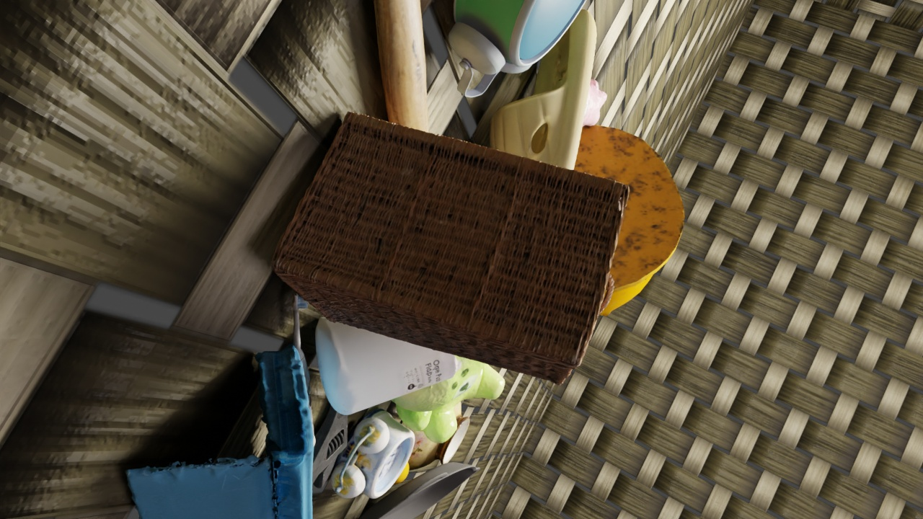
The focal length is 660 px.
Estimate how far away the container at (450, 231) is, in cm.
43.2
